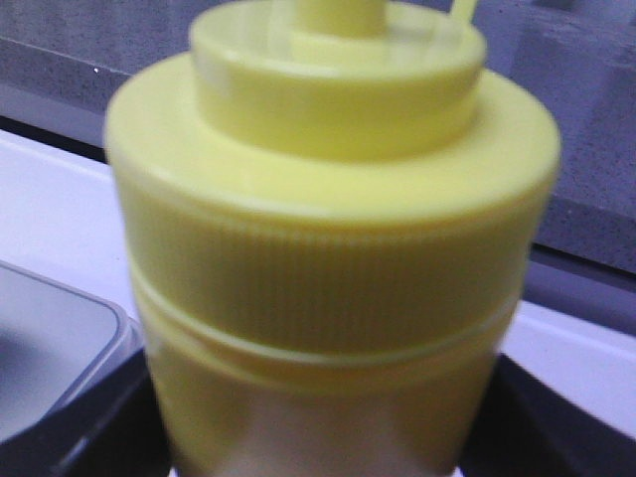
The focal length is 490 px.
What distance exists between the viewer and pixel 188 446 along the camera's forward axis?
68 millimetres

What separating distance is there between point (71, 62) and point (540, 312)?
41.2cm

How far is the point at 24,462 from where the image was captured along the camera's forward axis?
0.198 feet

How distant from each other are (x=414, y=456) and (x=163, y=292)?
0.040m

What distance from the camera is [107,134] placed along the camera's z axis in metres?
0.060

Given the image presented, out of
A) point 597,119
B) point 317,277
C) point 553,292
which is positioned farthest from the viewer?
point 597,119

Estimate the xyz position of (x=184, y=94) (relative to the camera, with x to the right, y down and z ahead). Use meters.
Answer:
(-0.018, -0.018, 0.067)

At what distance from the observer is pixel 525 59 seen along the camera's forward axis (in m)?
0.544

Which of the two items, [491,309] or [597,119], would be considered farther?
[597,119]

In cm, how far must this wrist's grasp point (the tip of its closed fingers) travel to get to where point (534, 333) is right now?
27.9

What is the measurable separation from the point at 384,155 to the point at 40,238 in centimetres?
37.2

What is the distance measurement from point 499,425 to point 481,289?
0.032 meters

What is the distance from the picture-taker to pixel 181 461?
2.53 inches

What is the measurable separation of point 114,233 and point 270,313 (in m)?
0.356

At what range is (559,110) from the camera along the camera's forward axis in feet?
1.416

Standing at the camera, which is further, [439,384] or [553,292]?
[553,292]

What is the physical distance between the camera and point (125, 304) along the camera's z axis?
1.063 feet

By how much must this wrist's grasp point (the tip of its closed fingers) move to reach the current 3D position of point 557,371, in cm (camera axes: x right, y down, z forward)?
(15.6, 6.2, 20.6)

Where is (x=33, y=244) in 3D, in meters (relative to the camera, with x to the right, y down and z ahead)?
(-0.204, 0.013, 0.357)

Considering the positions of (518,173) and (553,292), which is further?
(553,292)

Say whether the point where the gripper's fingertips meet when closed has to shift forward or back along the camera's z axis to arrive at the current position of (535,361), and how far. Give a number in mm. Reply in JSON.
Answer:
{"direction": "forward", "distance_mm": 210}

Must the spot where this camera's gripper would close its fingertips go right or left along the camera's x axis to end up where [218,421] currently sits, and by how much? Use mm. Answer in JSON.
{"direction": "left", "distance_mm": 16}

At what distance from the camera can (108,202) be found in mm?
406

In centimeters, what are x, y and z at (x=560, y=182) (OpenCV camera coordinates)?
(16.3, -3.0, 32.8)

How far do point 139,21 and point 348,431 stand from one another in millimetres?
506

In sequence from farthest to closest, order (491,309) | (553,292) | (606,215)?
(553,292) → (606,215) → (491,309)

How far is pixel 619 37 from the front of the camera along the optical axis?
691 mm
